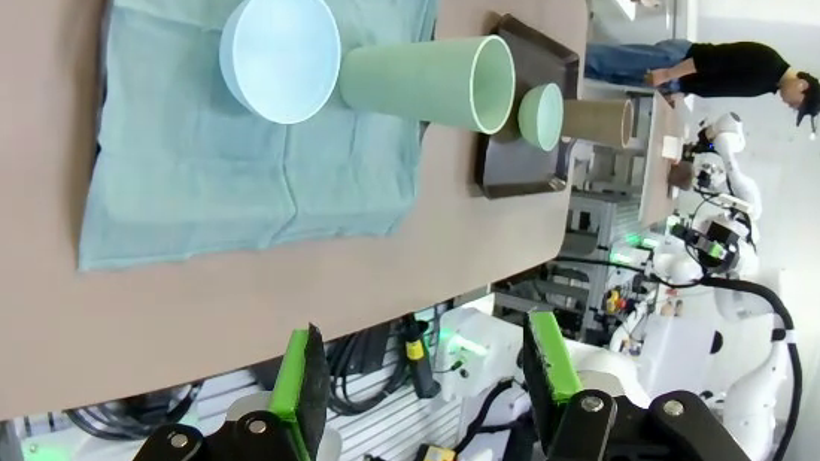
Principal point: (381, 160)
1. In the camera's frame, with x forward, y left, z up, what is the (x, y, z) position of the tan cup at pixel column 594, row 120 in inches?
[37.3, -15.3, 3.0]
